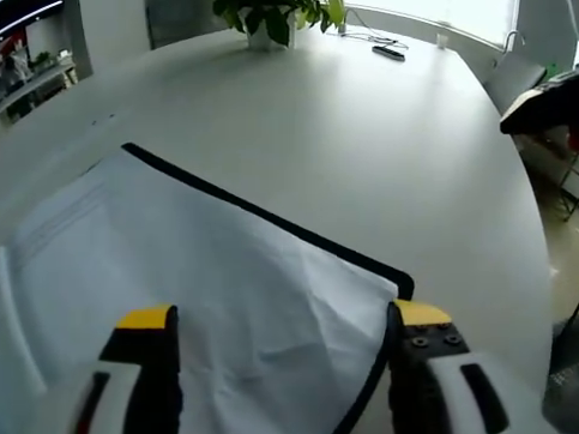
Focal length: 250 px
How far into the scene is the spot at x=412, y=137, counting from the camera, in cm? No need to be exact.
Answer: 26 cm
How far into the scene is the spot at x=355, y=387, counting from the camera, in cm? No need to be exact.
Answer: 9 cm
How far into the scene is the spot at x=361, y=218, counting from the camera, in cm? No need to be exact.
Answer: 18 cm
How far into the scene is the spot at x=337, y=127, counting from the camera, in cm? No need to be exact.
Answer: 27 cm
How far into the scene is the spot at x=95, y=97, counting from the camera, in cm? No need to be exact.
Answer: 39 cm
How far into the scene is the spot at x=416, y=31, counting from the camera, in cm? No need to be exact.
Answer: 141 cm
